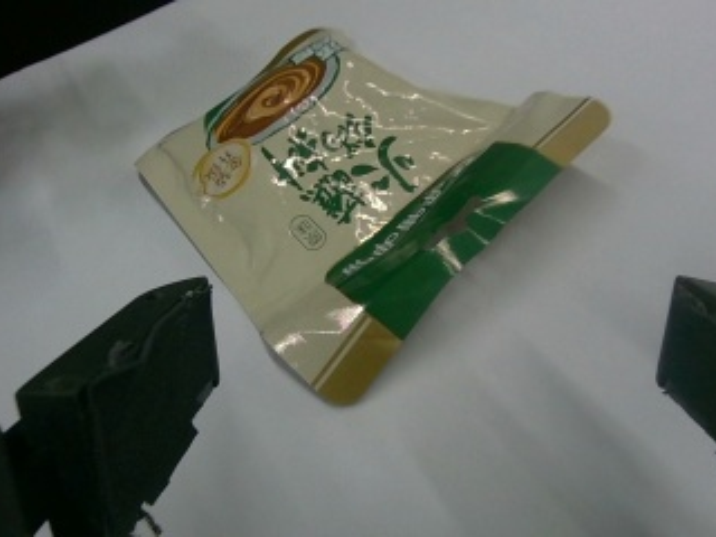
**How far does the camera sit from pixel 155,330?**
0.073 m

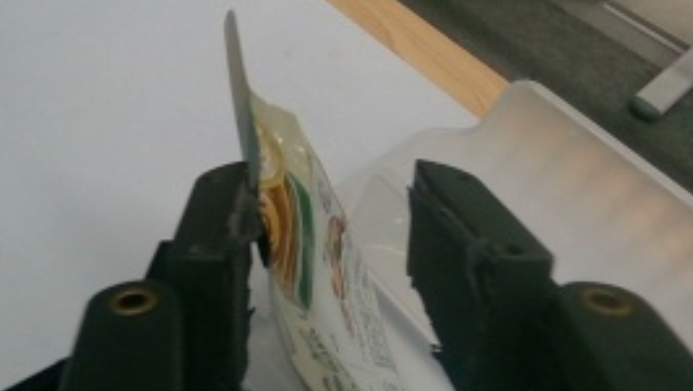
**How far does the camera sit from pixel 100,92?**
0.306 m

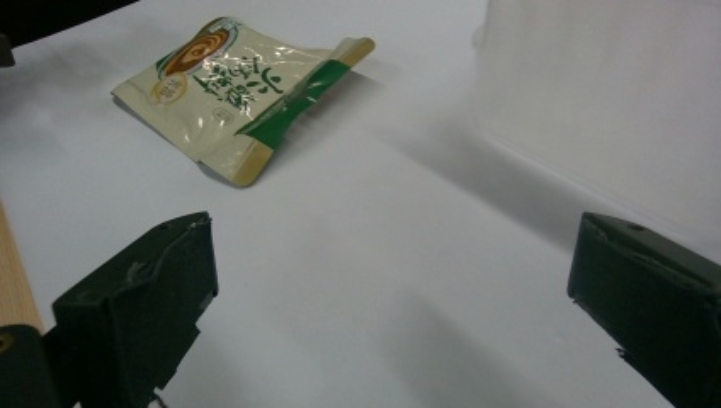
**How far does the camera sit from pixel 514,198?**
0.178 m

